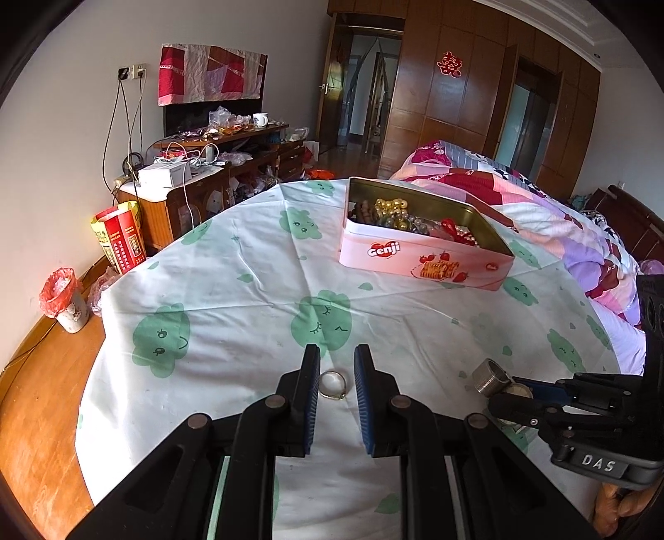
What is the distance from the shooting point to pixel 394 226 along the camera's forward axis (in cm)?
30.1

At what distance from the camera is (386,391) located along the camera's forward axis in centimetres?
8.7

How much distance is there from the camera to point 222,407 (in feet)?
0.398

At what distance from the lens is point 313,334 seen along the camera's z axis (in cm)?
18.3

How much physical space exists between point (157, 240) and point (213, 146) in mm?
536

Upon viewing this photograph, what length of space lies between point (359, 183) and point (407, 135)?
2.974 metres

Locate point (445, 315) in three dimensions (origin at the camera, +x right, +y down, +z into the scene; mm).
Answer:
(102, 27, 218)

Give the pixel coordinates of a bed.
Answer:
(560,224)

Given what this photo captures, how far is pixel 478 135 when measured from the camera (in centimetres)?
228.8

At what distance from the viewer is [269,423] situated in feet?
0.226

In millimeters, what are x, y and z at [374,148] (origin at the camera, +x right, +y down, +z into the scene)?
(636, -2191, 3593)

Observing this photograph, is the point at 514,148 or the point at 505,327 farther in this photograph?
the point at 514,148

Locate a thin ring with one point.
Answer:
(332, 384)

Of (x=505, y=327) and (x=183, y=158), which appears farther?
(x=183, y=158)

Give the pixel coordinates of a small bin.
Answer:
(67, 303)

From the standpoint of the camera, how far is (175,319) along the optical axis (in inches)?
6.21

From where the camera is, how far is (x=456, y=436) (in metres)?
0.065

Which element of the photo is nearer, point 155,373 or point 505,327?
point 155,373

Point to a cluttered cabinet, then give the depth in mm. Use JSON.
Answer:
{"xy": [199, 182], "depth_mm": 977}

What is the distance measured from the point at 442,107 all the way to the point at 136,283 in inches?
128.90

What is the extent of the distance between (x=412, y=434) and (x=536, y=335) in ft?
0.795

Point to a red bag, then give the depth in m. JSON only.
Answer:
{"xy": [120, 241], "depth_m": 0.861}

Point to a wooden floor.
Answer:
[37, 398]
